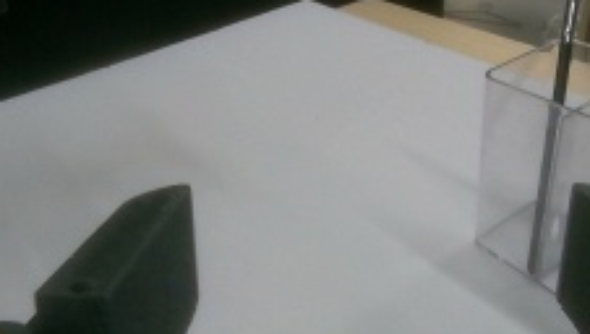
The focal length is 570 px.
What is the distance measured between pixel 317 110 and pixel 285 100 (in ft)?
0.117

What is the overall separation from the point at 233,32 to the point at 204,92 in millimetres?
134

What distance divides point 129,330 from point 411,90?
1.379ft

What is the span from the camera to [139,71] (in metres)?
0.557

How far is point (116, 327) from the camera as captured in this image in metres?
0.067

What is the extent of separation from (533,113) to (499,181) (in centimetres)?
4.7

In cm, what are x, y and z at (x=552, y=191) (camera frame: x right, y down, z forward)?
(11.5, 1.1, 24.7)

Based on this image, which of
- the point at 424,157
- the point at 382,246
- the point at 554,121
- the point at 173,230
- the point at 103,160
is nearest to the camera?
the point at 173,230

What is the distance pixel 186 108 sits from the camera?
1.592 feet

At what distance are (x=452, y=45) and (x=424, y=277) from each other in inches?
13.78

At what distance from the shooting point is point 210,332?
0.282 m

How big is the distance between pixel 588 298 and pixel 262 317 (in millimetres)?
214

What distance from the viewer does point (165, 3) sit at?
1.031 meters

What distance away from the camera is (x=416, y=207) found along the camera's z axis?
0.341 meters

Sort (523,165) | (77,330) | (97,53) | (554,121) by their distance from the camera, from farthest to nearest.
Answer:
1. (97,53)
2. (523,165)
3. (554,121)
4. (77,330)

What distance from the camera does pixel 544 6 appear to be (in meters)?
2.079

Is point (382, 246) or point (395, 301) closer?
point (395, 301)

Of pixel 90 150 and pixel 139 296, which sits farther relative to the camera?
pixel 90 150

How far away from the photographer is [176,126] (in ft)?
1.514

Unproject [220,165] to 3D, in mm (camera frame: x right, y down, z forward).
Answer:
(-52, -1, 406)

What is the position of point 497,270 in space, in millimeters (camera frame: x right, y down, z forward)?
(106, 54, 290)

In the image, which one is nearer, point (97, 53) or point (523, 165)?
point (523, 165)

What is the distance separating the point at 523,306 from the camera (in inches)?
10.59
